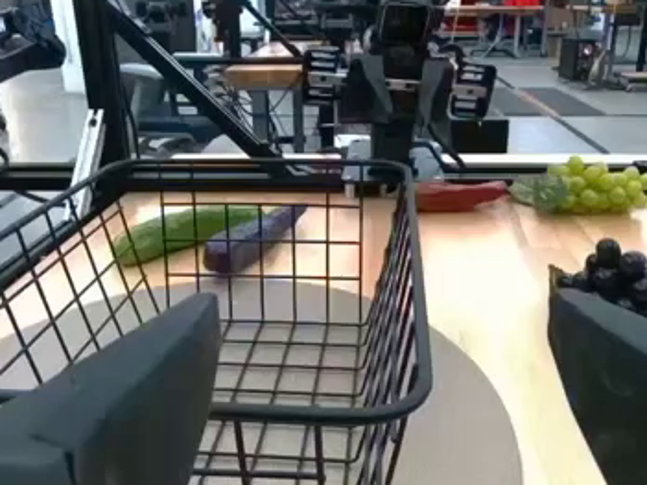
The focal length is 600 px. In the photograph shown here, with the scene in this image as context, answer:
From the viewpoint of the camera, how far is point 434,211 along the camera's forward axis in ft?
2.327

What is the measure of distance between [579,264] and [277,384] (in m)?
0.331

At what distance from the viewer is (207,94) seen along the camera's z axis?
30.95 inches

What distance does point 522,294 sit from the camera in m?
0.513

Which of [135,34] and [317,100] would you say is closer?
[317,100]

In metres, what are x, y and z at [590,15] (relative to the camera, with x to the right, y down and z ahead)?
(2.293, -1.942, 4.901)

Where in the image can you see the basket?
[303,257]

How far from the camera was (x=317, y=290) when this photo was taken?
0.527m

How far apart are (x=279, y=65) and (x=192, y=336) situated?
2485 millimetres

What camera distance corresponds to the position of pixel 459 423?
361mm

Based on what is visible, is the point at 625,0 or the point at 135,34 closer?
the point at 135,34

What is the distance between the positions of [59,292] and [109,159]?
0.342m

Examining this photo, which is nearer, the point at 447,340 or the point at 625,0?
the point at 447,340

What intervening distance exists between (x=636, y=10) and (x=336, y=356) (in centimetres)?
542.7

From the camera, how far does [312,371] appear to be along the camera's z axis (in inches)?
16.24

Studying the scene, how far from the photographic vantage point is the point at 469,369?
41.2 cm

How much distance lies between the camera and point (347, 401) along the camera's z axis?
381 millimetres

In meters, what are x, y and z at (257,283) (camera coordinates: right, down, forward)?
(-0.059, 0.036, 0.538)
